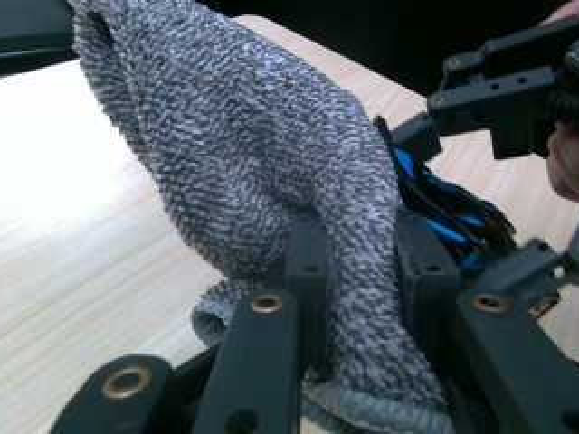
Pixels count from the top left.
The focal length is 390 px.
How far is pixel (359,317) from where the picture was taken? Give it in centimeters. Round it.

I'd say 8 centimeters.

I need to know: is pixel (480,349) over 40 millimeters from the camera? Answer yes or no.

Yes.

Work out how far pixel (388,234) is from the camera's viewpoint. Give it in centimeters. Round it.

Roughly 9 centimeters.

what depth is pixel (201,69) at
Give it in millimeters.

Depth: 107 millimeters.

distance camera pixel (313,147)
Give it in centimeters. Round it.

About 10 centimeters.

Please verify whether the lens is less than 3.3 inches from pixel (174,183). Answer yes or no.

No.

